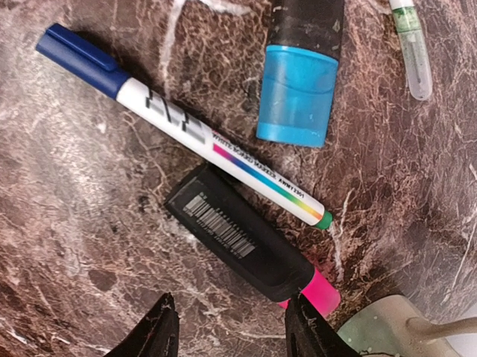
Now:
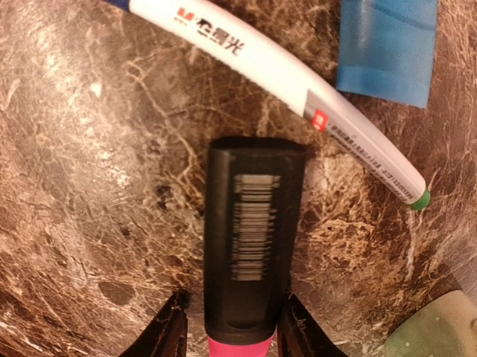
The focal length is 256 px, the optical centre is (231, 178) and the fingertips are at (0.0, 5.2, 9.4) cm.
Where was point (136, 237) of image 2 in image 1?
[122, 233]
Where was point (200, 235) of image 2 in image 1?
[167, 232]
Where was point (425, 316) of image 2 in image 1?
[364, 315]
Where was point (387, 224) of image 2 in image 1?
[310, 231]
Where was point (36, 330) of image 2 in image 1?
[25, 320]
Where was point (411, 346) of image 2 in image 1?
[353, 341]
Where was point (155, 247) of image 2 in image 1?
[134, 241]
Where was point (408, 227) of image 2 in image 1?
[331, 235]
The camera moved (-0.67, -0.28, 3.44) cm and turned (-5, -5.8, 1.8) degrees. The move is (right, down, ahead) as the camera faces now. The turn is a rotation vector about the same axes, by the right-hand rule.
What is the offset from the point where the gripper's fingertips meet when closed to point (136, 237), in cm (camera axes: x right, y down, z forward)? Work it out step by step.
Same point in image 1: (122, 233)
Lens distortion: too large to triangulate
Depth ≈ 7.8 cm
Right of the camera ≈ -3.1 cm
Down from the camera ≈ 1.9 cm
From the fingertips = (right, down, depth) - fingertips = (-3.1, 1.9, 7.8) - (0.0, 5.2, 9.4) = (-3.1, -3.3, -1.6) cm
Is that point where the fingertips would close? no
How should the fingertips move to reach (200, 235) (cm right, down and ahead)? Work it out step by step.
Same point in image 1: (167, 232)
Lens distortion: small
With the camera's turn undone = (167, 232) rotated by (5, 5.8, -1.8) degrees = (196, 210)
Disparity in y = 210 - 235 = -25 px
Pixels from centre = 210 - 178 = 32 px
Depth = (focal length · move down - pixels from centre · move ahead) / disparity = (256 · (-0.28) - 32 · 3.44) / (-25) = (-71.68 - 110.08) / (-25) = -181.76 / (-25) = 7.3 cm
Right of the camera = (x - centre x) · depth / focal length = (200 - 231) · 7.3 / 256 = -0.9 cm
Down from the camera = (y - centre y) · depth / focal length = (235 - 178) · 7.3 / 256 = 1.6 cm
From the fingertips = (right, down, depth) - fingertips = (-0.9, 1.6, 7.3) - (0.0, 5.2, 9.4) = (-0.9, -3.6, -2.1) cm
Is that point where the fingertips would close? no
